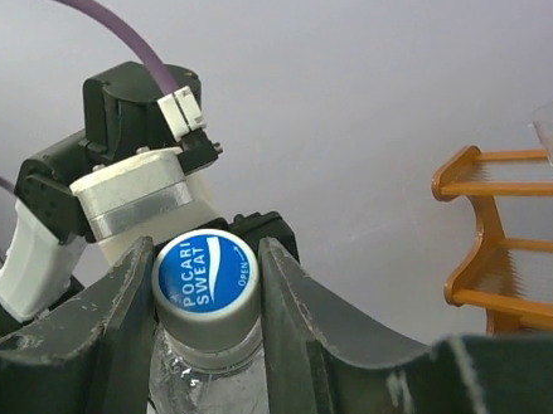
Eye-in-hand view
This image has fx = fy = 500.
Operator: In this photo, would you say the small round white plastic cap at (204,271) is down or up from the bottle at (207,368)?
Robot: Up
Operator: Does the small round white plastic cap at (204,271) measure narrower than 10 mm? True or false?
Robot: False
